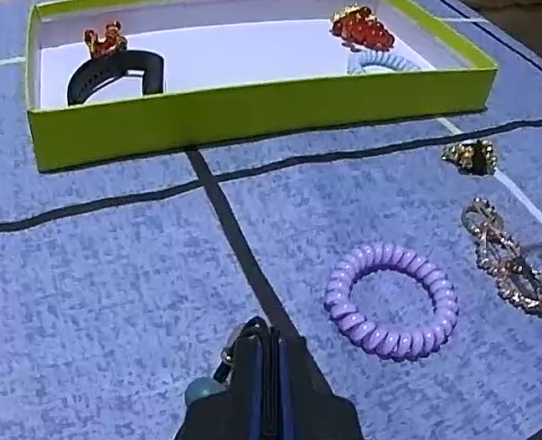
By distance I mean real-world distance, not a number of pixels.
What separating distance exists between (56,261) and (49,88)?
0.465 ft

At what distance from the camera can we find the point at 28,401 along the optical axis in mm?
147

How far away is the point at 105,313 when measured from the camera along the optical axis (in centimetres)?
17.7

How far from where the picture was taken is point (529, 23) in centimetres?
75.9

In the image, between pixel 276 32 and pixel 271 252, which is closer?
pixel 271 252

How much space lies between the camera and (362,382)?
0.166 m

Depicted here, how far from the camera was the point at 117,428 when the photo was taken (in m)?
0.146

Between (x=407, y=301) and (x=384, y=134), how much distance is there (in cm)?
11.5

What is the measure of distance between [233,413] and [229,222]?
0.136 metres

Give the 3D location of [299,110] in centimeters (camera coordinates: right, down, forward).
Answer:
(1.5, -5.7, 26.3)

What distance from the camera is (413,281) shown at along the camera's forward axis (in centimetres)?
20.6

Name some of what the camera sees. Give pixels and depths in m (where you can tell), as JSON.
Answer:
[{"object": "purple coil tie", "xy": [390, 302]}, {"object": "small gold-and-black clip", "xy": [470, 155], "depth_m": 0.262}, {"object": "black band", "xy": [116, 80]}, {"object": "teal bead", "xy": [204, 390]}, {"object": "green tray", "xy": [259, 126], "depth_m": 0.260}]

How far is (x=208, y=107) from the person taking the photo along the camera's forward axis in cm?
24.0

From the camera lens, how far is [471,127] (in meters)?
0.299

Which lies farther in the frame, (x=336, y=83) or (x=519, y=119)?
(x=519, y=119)

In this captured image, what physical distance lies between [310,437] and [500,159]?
24.7cm

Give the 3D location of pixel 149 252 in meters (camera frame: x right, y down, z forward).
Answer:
(-0.048, 0.013, 0.200)

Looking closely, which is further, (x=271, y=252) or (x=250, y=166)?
(x=250, y=166)
